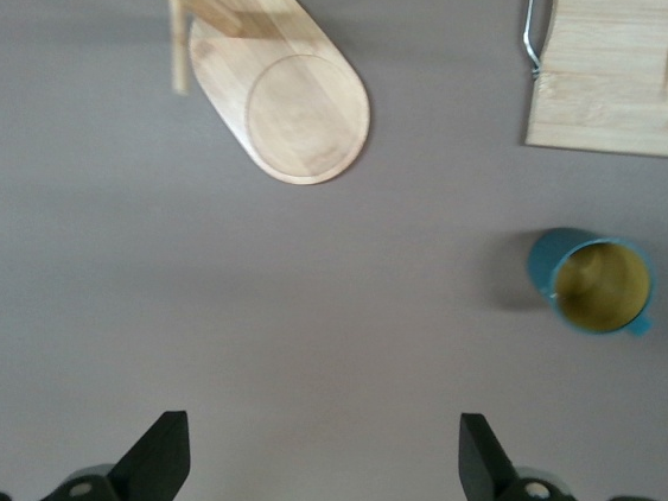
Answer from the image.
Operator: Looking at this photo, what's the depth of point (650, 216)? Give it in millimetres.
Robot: Approximately 439mm
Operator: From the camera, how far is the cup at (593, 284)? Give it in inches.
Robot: Approximately 17.8in
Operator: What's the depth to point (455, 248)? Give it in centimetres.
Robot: Approximately 48.0cm
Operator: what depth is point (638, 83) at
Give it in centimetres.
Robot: Approximately 40.7cm
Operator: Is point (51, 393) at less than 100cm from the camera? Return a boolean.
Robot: True
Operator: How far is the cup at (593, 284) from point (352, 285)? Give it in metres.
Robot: Approximately 0.248m
